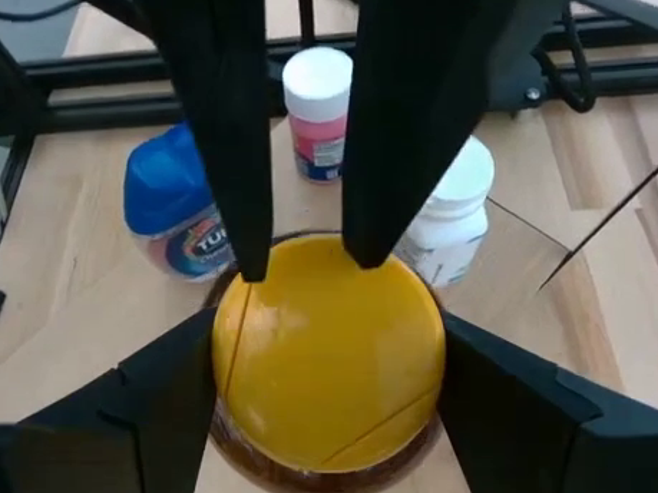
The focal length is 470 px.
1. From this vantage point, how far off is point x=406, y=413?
~8.9cm
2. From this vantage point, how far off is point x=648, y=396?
~28.3cm
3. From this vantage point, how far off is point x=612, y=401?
~6.9cm
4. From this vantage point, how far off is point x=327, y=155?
~27.6cm
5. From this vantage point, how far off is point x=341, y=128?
~26.3cm
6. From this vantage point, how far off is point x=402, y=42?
~7.1cm
